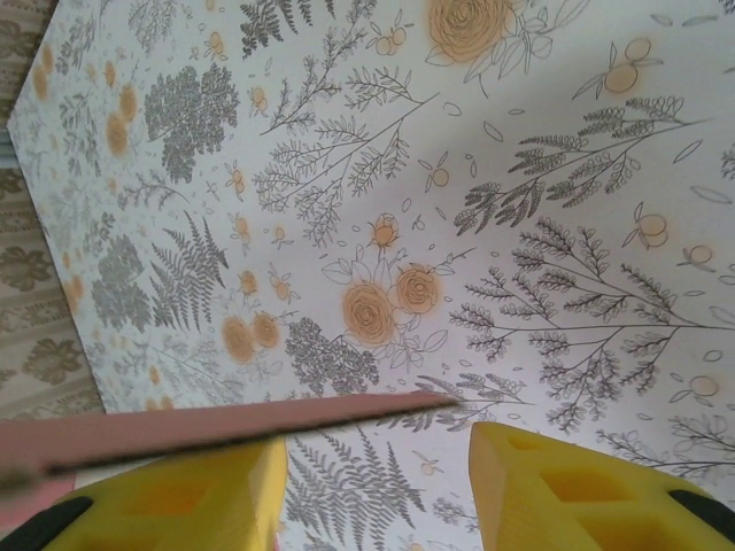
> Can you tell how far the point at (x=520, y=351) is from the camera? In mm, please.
227 mm
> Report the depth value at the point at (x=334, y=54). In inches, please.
10.2 in
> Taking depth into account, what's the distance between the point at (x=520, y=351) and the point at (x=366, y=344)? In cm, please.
10.1 cm
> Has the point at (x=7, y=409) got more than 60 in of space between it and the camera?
no
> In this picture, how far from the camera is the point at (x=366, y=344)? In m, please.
0.290 m
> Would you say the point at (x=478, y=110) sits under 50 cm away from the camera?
yes
